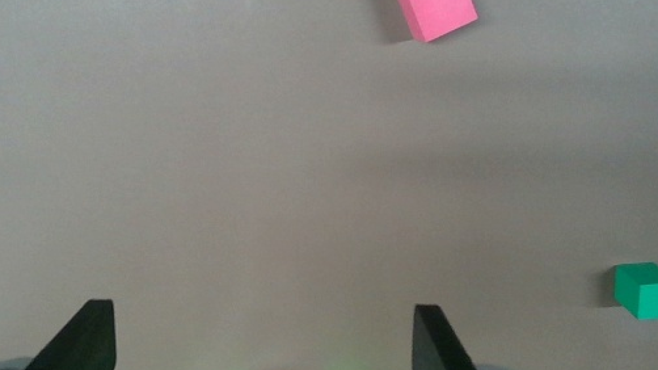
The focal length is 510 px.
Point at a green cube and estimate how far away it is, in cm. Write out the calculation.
Location: (646, 289)
Endpoints: (648, 263), (648, 319)
Size in pixels = 319 - 263 = 56 px
Actual size ≈ 7.1 cm
Distance from the camera = focal length × actual size / size in pixels = 510 × 7.1 / 56 = 64.7 cm
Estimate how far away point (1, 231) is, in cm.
66.1
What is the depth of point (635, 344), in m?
0.694
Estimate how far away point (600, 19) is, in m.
0.585
